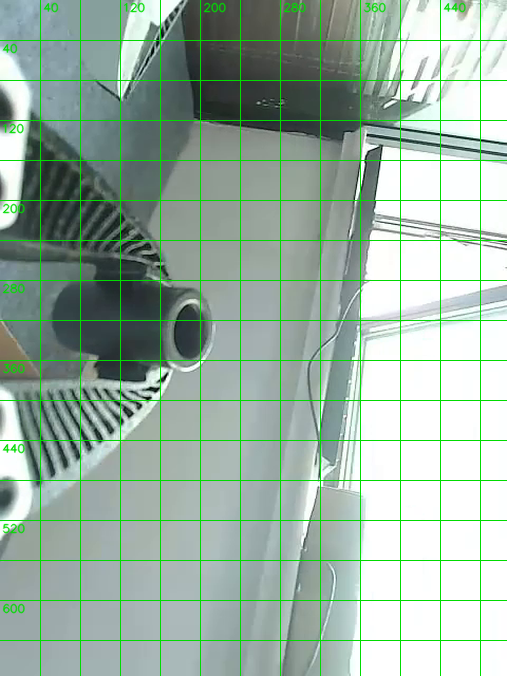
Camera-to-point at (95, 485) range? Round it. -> Somewhere near 19 in.
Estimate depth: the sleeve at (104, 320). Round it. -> Estimated at 4 in.
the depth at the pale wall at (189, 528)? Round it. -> Depth: 18 in.
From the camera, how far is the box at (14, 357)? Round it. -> Around 13 in.
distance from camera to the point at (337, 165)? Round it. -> I'd say 28 in.
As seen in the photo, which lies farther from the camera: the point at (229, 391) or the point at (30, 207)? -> The point at (229, 391) is further away.
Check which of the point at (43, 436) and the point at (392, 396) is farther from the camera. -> The point at (392, 396) is the more distant one.
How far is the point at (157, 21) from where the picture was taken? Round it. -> The depth is 7 in.
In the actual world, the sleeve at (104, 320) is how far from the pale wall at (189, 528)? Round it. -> 15 in
